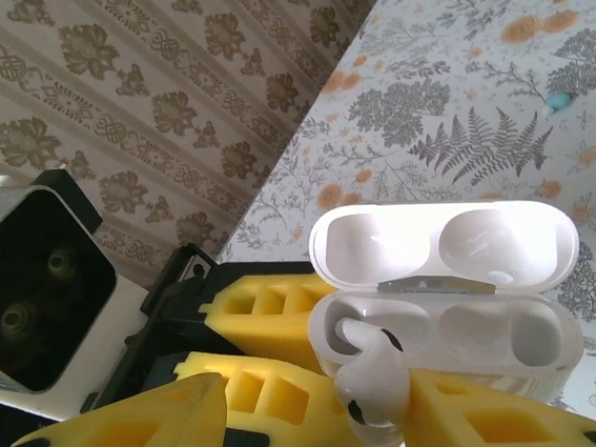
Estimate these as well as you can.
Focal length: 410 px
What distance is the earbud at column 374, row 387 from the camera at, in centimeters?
7.8 centimeters
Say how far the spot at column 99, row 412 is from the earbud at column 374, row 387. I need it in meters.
0.050 meters
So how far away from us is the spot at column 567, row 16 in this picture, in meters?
0.453 meters
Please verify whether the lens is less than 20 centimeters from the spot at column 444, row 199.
No
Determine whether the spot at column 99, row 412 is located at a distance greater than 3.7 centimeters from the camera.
Yes
